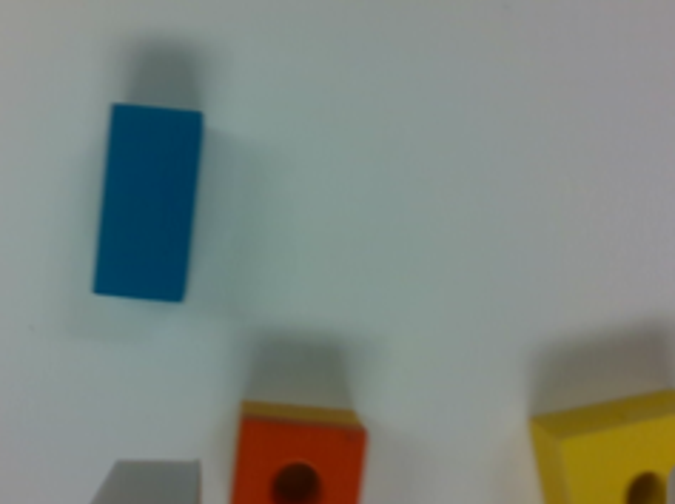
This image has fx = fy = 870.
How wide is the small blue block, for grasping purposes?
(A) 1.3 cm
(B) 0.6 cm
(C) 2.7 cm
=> (C) 2.7 cm
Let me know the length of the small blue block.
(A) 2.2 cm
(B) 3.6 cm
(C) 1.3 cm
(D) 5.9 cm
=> (D) 5.9 cm
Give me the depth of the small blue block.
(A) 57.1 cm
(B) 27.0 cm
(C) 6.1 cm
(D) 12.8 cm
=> (B) 27.0 cm
